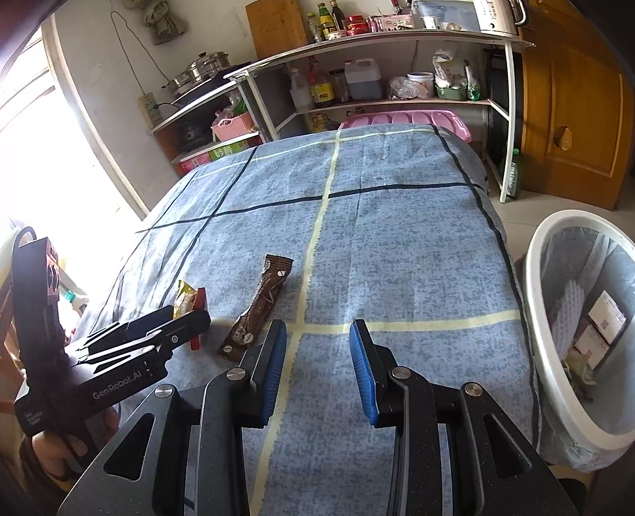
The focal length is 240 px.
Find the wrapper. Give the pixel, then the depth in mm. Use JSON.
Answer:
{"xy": [189, 298], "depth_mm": 175}

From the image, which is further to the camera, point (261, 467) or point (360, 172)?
point (360, 172)

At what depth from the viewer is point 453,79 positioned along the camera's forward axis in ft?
2.333

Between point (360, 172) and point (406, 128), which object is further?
point (406, 128)

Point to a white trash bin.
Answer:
(543,337)

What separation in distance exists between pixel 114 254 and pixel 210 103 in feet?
5.376

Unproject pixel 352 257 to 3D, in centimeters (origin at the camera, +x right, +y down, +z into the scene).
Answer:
(2.9, -0.8, 19.3)

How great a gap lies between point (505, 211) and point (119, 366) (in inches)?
47.87

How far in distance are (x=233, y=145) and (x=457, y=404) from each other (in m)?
1.311

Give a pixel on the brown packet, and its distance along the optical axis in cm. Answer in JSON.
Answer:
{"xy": [257, 307], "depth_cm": 18.2}

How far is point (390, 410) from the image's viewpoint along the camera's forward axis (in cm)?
6.5

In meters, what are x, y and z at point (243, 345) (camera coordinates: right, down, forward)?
(-0.053, 0.058, 0.169)

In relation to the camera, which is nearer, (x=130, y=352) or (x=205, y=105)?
(x=130, y=352)

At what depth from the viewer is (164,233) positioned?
34.0cm

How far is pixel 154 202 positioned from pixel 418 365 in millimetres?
1536

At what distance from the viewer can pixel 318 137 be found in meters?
0.384

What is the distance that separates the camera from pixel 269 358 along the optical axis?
88 mm

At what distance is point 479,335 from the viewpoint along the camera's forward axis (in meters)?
0.124

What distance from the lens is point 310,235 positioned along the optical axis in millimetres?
227

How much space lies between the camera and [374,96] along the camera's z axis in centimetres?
92.8
